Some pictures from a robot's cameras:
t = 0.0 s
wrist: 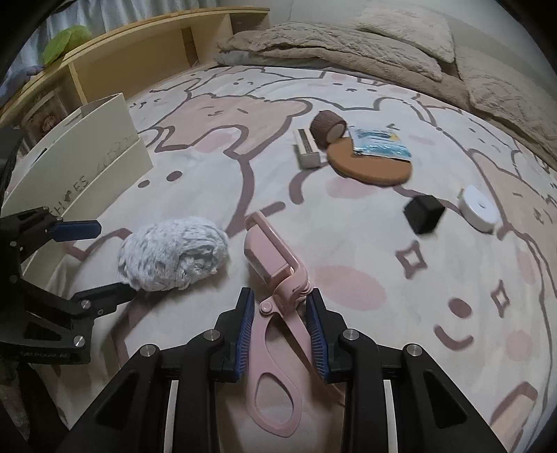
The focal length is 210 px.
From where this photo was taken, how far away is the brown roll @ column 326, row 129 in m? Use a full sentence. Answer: The range from the camera to the brown roll @ column 326, row 129 is 0.213 m.
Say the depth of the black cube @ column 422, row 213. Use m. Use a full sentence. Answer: The z-distance from the camera to the black cube @ column 422, row 213 is 0.136 m.
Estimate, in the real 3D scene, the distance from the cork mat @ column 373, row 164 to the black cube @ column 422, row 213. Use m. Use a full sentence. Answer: Taking depth into account, the cork mat @ column 373, row 164 and the black cube @ column 422, row 213 are 0.082 m apart.
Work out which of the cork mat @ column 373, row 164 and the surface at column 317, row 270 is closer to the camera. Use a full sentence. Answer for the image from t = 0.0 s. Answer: Between the cork mat @ column 373, row 164 and the surface at column 317, row 270, the one closer to the camera is the surface at column 317, row 270.
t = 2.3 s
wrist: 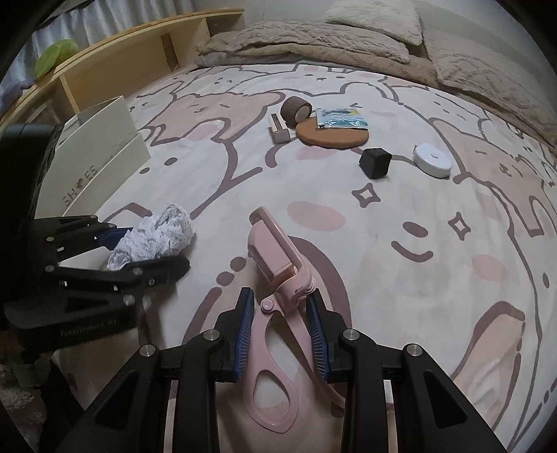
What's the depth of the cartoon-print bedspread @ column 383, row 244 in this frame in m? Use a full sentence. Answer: The scene depth at the cartoon-print bedspread @ column 383, row 244 is 0.149 m.
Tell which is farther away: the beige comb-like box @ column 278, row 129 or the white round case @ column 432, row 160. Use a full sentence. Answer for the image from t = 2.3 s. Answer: Between the beige comb-like box @ column 278, row 129 and the white round case @ column 432, row 160, the greater distance from the camera belongs to the beige comb-like box.
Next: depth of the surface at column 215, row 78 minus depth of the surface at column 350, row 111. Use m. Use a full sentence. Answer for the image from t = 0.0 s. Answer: The range offset of the surface at column 215, row 78 beyond the surface at column 350, row 111 is 0.210 m.
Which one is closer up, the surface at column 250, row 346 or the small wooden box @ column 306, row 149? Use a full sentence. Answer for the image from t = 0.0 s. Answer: Comparing the surface at column 250, row 346 with the small wooden box @ column 306, row 149, the nearer to the camera is the surface at column 250, row 346.
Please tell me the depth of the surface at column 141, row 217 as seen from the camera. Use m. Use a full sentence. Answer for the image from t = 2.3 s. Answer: The distance from the camera to the surface at column 141, row 217 comes out to 0.198 m.
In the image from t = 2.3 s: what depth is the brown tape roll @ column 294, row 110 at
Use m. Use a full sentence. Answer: The brown tape roll @ column 294, row 110 appears at a camera distance of 0.253 m.
